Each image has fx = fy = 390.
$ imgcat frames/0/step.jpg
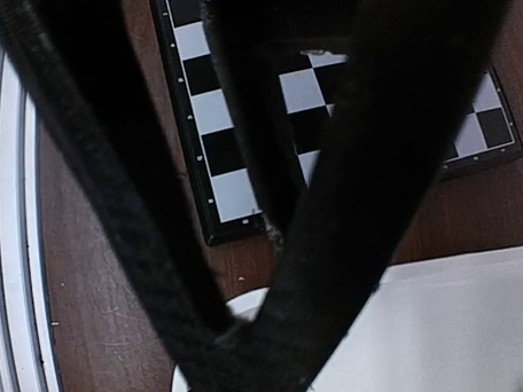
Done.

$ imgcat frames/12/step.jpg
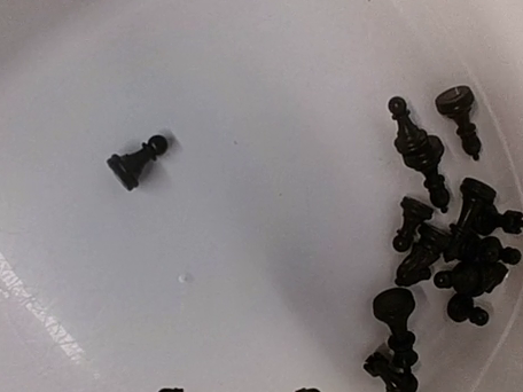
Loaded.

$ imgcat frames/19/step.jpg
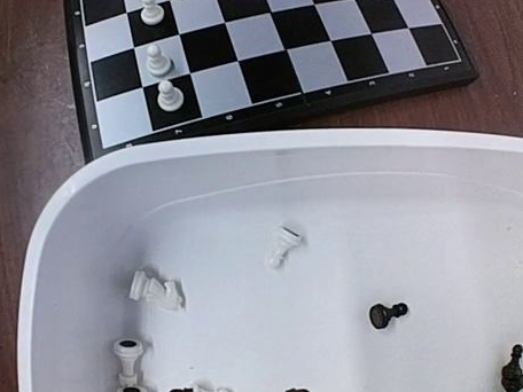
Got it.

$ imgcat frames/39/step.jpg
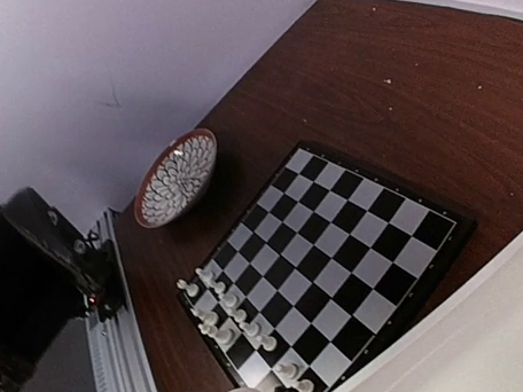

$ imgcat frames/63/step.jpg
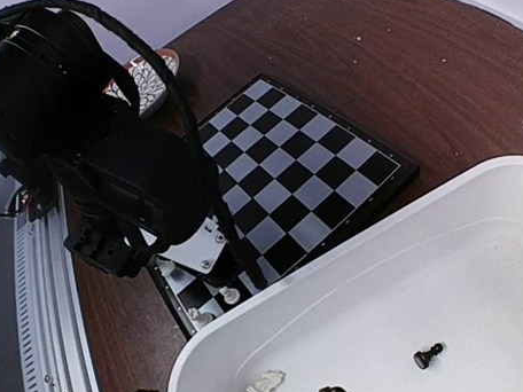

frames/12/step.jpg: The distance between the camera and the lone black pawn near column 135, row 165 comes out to 143 mm.
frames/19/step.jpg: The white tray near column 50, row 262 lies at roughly 156 mm from the camera.
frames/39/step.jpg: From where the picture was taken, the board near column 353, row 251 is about 390 mm away.
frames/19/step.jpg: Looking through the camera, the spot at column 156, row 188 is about 197 mm away.
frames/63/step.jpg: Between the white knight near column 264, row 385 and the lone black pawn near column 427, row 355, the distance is 138 mm.
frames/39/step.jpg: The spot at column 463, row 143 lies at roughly 389 mm from the camera.
